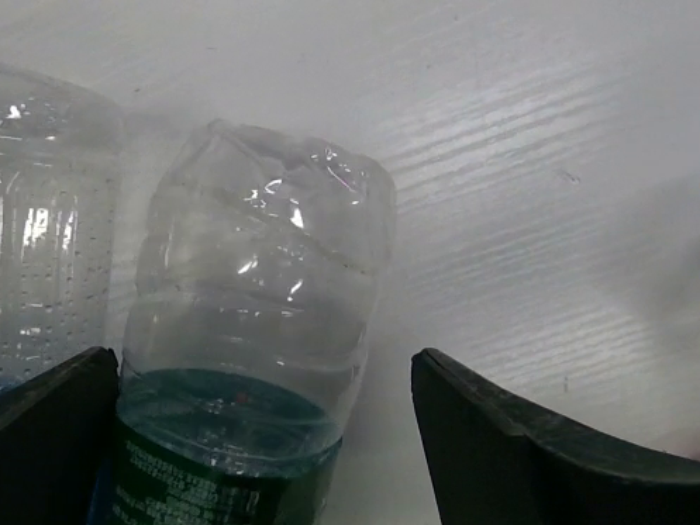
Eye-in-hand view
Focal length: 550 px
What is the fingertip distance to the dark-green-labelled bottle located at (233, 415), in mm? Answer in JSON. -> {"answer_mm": 27}
